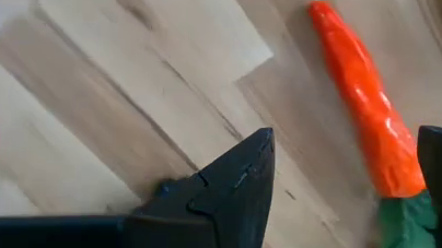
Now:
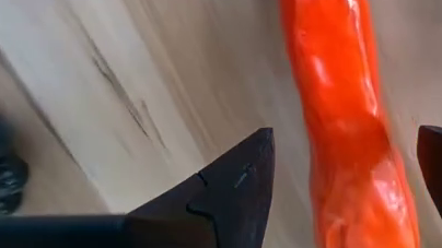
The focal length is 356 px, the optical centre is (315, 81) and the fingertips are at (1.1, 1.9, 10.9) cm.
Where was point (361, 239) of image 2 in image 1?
[401, 169]
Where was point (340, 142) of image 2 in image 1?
[380, 125]
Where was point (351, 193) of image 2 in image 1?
[391, 148]
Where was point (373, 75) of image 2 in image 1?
[383, 90]
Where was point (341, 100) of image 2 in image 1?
[373, 105]
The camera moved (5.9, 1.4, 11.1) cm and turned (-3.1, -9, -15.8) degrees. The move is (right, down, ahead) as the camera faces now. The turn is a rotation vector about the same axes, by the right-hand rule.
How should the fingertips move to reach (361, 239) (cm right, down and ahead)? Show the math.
Match in image 1: (401, 169)
Lens distortion: small
Corrected for the turn = (401, 169) rotated by (3.1, 9, 15.8) degrees = (434, 181)
Disparity in x = 434 − 361 = 73 px
Pixels from centre = 434 − 315 = 119 px
Depth = (focal length × move right − pixels from centre × move ahead) ÷ disparity = (356 × 5.9 − 119 × 11.1) ÷ 73 = (2100.4 − 1320.9) ÷ 73 = 779.5 ÷ 73 = 10.7 cm
Right of the camera = (x − centre x) × depth ÷ focal length = (361 − 315) × 10.7 ÷ 356 = 1.4 cm
Down from the camera = (y − centre y) × depth ÷ focal length = (239 − 81) × 10.7 ÷ 356 = 4.7 cm
From the fingertips = (right, down, depth) − fingertips = (1.4, 4.7, 10.7) − (1.1, 1.9, 10.9) = (0.3, 2.8, -0.2) cm
Between the fingers? no
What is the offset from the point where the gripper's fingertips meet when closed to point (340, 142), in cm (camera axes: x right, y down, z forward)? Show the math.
Match in image 1: (380, 125)
Lens distortion: small
Corrected for the turn = (380, 125) rotated by (3.1, 9, 15.8) degrees = (426, 131)
Disparity in x = 426 − 340 = 86 px
Pixels from centre = 426 − 315 = 111 px
Depth = (focal length × move right − pixels from centre × move ahead) ÷ disparity = (356 × 5.9 − 111 × 11.1) ÷ 86 = (2100.4 − 1232.1) ÷ 86 = 868.3 ÷ 86 = 10.1 cm
Right of the camera = (x − centre x) × depth ÷ focal length = (340 − 315) × 10.1 ÷ 356 = 0.7 cm
Down from the camera = (y − centre y) × depth ÷ focal length = (142 − 81) × 10.1 ÷ 356 = 1.7 cm
From the fingertips = (right, down, depth) − fingertips = (0.7, 1.7, 10.1) − (1.1, 1.9, 10.9) = (-0.4, -0.2, -0.8) cm
Between the fingers? yes
